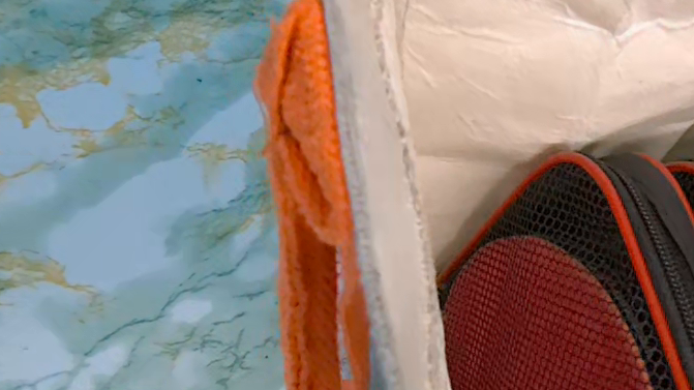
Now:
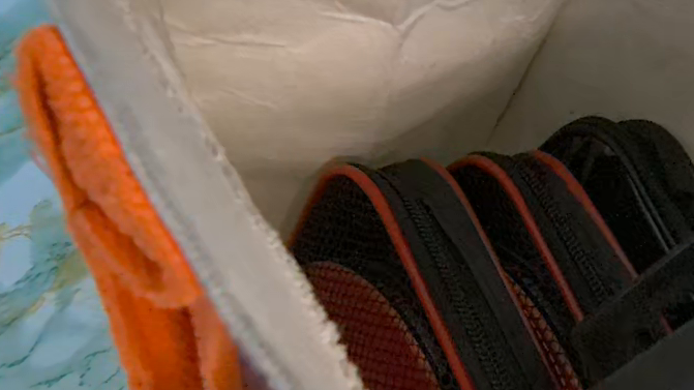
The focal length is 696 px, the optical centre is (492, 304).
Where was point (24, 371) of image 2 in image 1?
[230, 282]
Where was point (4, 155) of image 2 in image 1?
[230, 83]
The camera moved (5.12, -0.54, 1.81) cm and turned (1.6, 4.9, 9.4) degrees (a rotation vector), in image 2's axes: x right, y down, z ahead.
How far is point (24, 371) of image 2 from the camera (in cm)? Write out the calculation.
In image 1: (230, 282)
Lens distortion: small
Corrected for the turn = (230, 282) rotated by (-1.6, -4.9, -9.4) degrees = (161, 351)
Disparity in x = 161 - 24 = 137 px
Pixels from centre = 161 - 492 = -331 px
Depth = (focal length * move right - pixels from centre * move ahead) / disparity = (696 * 5.12 - (-331) * 1.81) / 137 = (3563.52 - (-599.11)) / 137 = 4162.63 / 137 = 30.4 cm
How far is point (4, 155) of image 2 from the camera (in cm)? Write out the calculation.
In image 1: (230, 83)
Lens distortion: small, but non-square pixels can throw off triangulation
Estimated depth ≈ 32.8 cm
